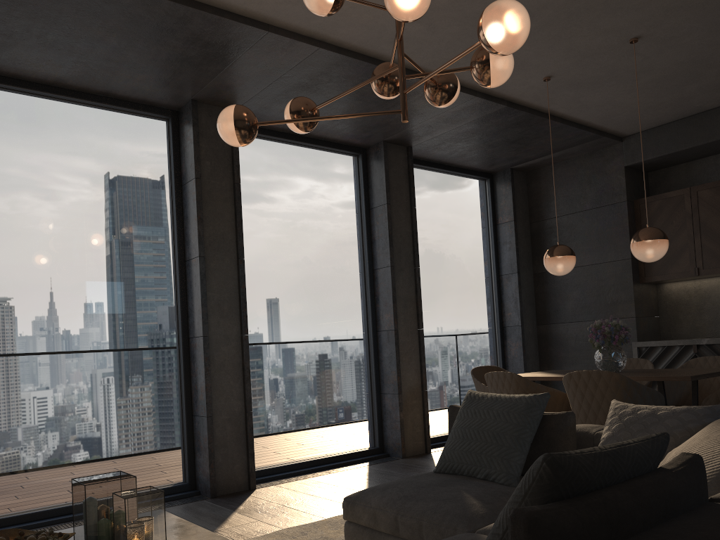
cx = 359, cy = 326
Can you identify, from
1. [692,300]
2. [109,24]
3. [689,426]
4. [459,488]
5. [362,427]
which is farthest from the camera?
[692,300]

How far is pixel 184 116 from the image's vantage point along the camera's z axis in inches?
189

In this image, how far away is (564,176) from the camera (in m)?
6.92

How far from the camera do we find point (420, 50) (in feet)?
13.9

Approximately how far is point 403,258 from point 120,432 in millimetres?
2981

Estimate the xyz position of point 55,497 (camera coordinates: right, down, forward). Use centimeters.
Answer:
(-207, 116, 422)

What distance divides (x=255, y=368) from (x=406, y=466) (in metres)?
1.55

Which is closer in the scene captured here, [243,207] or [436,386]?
[243,207]

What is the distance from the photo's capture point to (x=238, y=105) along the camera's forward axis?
112 inches

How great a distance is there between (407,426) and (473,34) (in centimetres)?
340

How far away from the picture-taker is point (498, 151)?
6.45 m

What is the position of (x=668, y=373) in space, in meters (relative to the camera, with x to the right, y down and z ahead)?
(2.00, 0.30, 4.02)

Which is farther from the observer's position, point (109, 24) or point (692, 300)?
point (692, 300)

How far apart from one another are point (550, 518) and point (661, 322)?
19.8 feet

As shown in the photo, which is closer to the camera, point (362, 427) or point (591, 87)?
point (591, 87)

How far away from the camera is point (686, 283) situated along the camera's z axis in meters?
6.38

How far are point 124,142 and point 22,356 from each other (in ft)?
5.70

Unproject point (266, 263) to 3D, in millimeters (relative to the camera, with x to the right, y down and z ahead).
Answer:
(-810, -549, 5360)

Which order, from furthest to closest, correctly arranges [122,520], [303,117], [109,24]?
[109,24] > [303,117] > [122,520]

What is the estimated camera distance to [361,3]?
2.74 metres

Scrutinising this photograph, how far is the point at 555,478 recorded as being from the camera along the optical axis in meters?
1.36

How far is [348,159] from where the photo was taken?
19.7 ft

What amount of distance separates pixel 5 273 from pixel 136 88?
1.59 m
